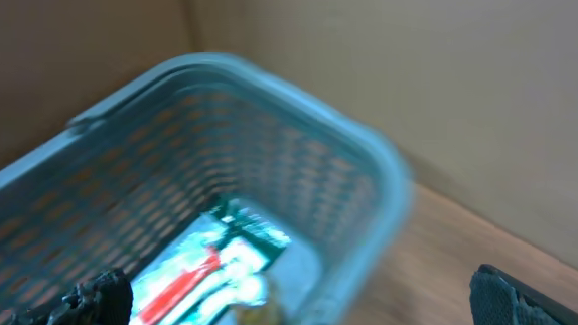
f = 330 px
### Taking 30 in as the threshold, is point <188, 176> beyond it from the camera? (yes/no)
No

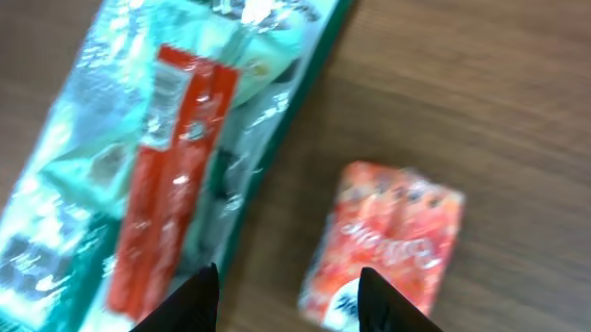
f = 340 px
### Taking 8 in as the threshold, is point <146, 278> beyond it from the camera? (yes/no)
No

